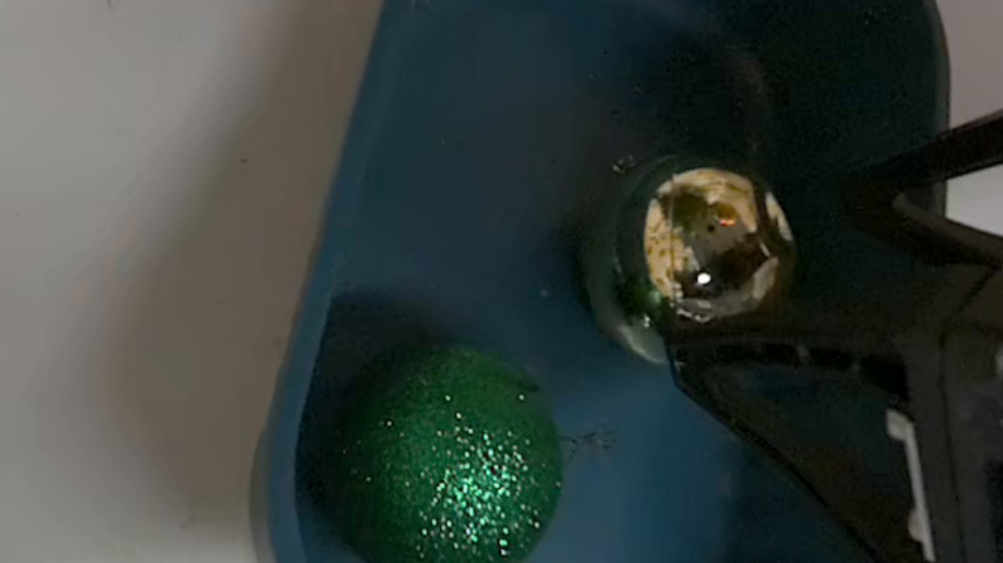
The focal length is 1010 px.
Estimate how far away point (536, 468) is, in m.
0.233
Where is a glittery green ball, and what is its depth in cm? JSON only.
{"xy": [446, 449], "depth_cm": 22.6}
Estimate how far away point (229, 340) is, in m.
0.263
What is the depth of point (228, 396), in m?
0.260
